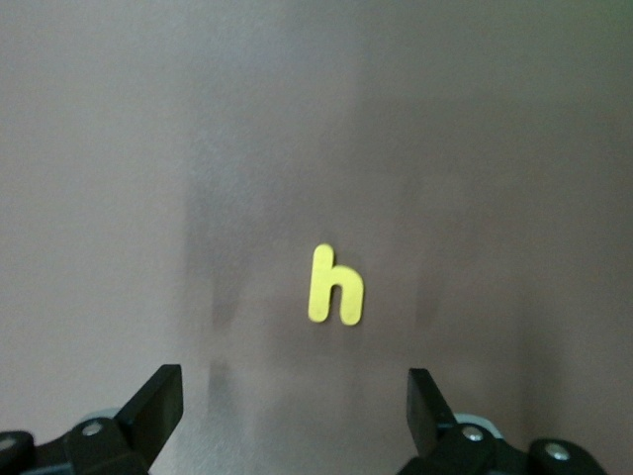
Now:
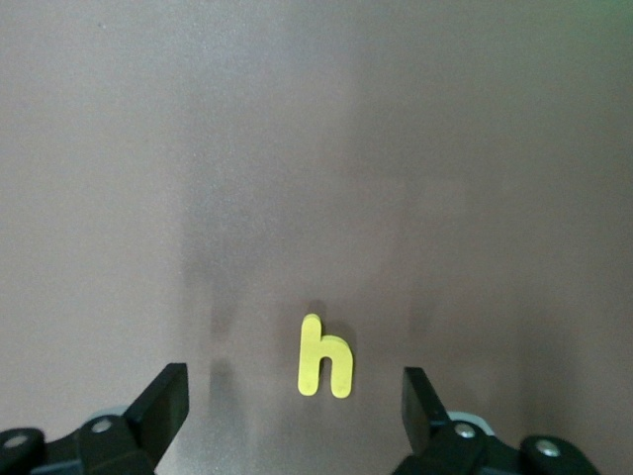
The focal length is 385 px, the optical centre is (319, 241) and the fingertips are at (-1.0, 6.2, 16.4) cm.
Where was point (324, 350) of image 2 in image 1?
[335, 277]
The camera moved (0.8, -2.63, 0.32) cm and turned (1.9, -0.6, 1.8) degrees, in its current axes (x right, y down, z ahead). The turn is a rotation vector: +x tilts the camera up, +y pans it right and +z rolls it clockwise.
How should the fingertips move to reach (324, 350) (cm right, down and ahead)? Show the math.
Same point in image 1: (335, 277)
Lens distortion: small
With the camera's turn undone = (335, 277) rotated by (-1.9, 0.6, -1.8) degrees = (340, 289)
Parallax in y = 289 - 350 = -61 px
Pixels from centre = 289 - 241 = 48 px
Depth = (focal length * move down - pixels from centre * move ahead) / parallax = (385 * (-2.63) - 48 * 0.32) / (-61) = (-1012.55 - 15.36) / (-61) = -1027.91 / (-61) = 16.9 cm
Right of the camera = (x - centre x) * depth / focal length = (324 - 319) * 16.9 / 385 = 0.2 cm
Down from the camera = (y - centre y) * depth / focal length = (350 - 241) * 16.9 / 385 = 4.8 cm
From the fingertips = (right, down, depth) - fingertips = (0.2, 4.8, 16.9) - (-1.0, 6.2, 16.4) = (1.2, -1.4, 0.5) cm
Would closing now pinch that exact spot? maybe
